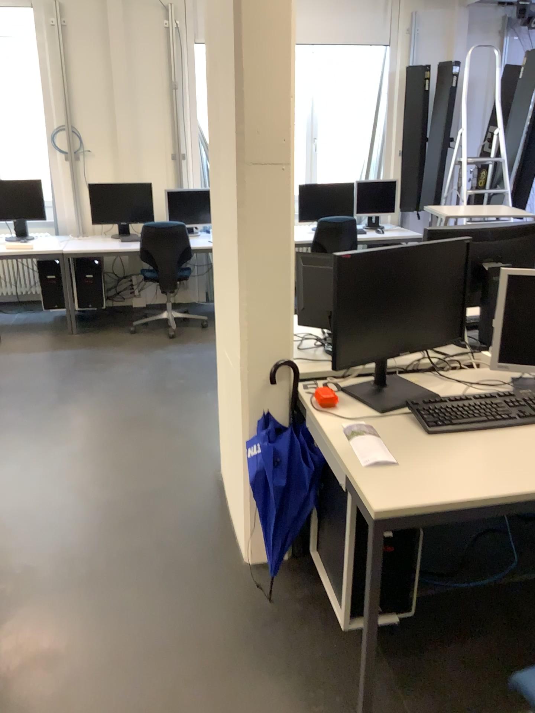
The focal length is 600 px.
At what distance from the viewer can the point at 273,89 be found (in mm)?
1788

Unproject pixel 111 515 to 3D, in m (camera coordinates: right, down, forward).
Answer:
(-0.68, 0.73, 2.61)

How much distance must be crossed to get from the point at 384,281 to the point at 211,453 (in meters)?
1.60

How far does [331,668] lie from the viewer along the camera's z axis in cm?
185

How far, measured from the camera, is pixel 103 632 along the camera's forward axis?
199 cm

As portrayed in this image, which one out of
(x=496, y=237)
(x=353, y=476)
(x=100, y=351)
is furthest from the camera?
(x=100, y=351)

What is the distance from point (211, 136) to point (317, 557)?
1443 mm

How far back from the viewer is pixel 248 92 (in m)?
1.79

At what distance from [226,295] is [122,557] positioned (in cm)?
114

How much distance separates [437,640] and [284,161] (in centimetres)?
163

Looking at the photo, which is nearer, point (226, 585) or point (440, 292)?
point (440, 292)

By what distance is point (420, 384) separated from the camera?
2.06 meters

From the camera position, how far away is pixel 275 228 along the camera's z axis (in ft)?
6.30

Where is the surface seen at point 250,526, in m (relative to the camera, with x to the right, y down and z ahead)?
(-0.06, 0.71, 2.38)

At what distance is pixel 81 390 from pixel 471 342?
260 centimetres

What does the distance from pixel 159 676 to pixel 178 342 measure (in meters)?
3.19

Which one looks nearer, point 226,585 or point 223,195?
point 223,195

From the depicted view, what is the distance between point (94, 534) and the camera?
2.48 meters

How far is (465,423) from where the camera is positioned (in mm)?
1800

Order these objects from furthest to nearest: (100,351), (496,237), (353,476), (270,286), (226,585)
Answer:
(100,351)
(496,237)
(226,585)
(270,286)
(353,476)

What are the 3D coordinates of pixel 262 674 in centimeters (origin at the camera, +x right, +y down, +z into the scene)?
(-1, 100, 183)

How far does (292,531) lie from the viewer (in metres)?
2.10

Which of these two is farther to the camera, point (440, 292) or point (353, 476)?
point (440, 292)
